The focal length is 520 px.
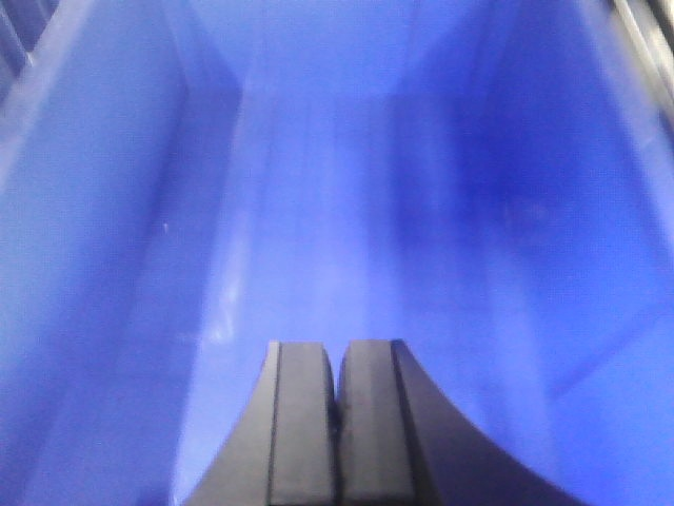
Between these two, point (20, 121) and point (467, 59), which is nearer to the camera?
point (20, 121)

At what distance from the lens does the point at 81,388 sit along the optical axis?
1.098ft

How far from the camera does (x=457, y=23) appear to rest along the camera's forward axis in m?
0.491

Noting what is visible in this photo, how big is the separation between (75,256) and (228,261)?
0.436 ft

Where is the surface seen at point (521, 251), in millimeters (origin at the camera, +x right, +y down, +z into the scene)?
(153, 14, 432)

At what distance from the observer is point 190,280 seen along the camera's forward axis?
0.426m

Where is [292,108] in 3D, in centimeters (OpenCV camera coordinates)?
(-4.7, -13.5, 55.2)

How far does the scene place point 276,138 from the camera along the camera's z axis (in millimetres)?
526

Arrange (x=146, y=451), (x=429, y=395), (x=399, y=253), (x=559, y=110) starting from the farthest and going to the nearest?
(x=399, y=253), (x=559, y=110), (x=146, y=451), (x=429, y=395)

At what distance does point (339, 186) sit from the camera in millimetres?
491

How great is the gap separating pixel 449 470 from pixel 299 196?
42.0 centimetres

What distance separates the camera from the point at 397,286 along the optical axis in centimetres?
42.7

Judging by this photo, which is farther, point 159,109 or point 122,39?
point 159,109

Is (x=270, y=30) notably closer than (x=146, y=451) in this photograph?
No

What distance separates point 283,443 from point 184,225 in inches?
15.80

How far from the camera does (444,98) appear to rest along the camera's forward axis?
0.554 m

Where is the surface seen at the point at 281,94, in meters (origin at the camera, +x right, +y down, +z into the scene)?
(-0.058, -0.148, 0.550)

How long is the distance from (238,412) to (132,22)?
304 mm

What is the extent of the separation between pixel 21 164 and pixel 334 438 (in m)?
0.260

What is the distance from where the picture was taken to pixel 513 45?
0.482 metres

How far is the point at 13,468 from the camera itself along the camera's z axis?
0.276m

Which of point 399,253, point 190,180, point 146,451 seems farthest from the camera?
point 190,180

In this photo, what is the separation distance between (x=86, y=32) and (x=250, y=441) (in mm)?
340
